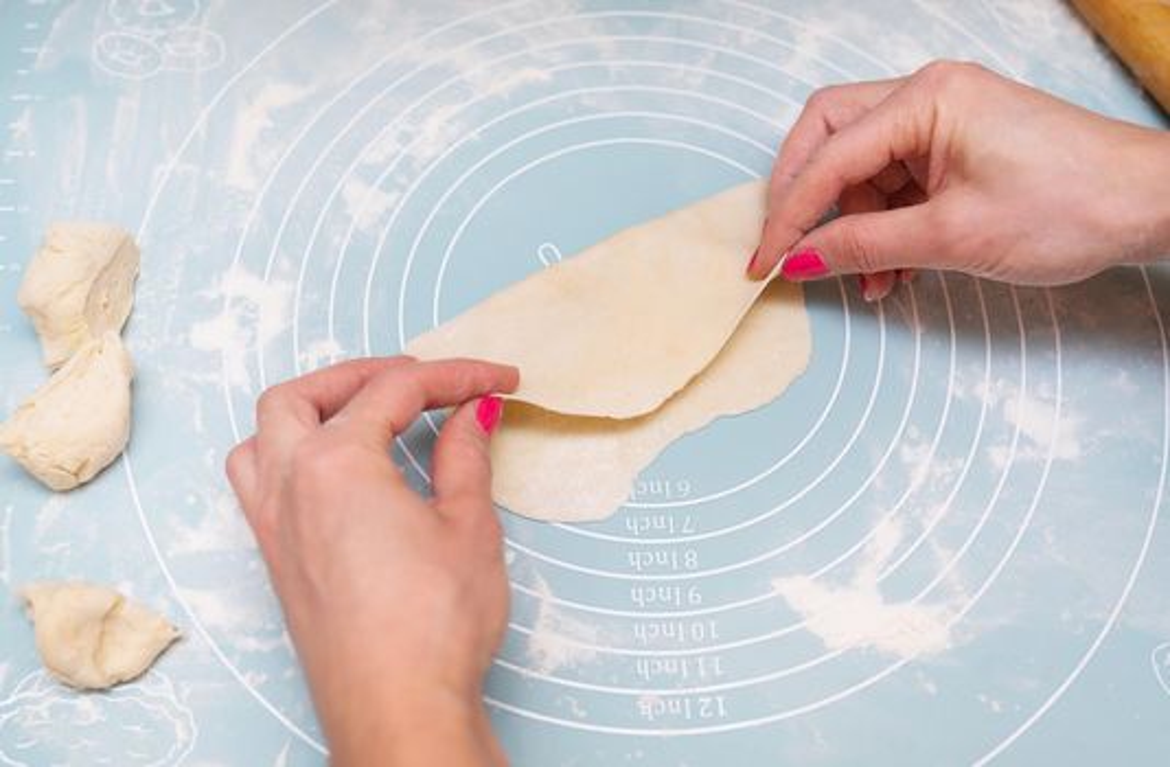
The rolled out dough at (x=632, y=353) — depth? Looks like 641 mm.
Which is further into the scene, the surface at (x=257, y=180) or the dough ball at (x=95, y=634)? It's the surface at (x=257, y=180).
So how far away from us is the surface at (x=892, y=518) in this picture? Approximately 625 mm.
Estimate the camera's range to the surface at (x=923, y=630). Approximately 603 mm.
